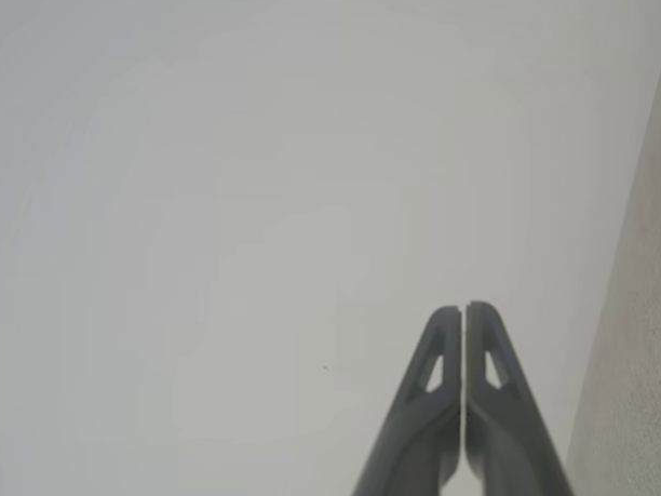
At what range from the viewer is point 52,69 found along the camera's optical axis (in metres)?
0.54

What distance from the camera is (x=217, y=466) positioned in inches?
27.75

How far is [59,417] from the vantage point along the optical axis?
2.319 ft

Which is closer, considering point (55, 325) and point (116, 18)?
point (116, 18)

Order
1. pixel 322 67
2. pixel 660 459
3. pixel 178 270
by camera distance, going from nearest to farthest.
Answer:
pixel 660 459
pixel 322 67
pixel 178 270

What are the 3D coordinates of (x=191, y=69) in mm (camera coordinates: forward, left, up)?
(505, 119, 158)

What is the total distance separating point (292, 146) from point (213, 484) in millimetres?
448

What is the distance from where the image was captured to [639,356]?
1.095 feet

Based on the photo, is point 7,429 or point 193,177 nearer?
point 193,177

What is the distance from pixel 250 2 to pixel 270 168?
0.14 metres

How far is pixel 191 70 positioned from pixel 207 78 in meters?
0.01

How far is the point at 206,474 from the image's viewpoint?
28.02 inches

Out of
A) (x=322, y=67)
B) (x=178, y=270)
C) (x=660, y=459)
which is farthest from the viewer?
(x=178, y=270)

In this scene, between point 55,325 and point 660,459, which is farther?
point 55,325

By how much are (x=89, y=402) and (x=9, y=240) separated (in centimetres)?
20.5

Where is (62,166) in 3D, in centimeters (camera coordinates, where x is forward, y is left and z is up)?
(57.4, 25.0, 7.8)

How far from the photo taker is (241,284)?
59.2 centimetres

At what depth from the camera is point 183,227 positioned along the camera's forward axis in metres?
0.58

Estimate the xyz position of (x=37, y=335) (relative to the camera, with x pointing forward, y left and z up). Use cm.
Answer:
(66.4, 31.1, -9.4)

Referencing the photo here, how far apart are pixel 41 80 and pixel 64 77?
0.074 feet

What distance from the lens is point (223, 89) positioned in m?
0.51

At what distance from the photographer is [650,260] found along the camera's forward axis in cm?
31.8

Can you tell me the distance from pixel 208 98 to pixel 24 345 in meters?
0.36
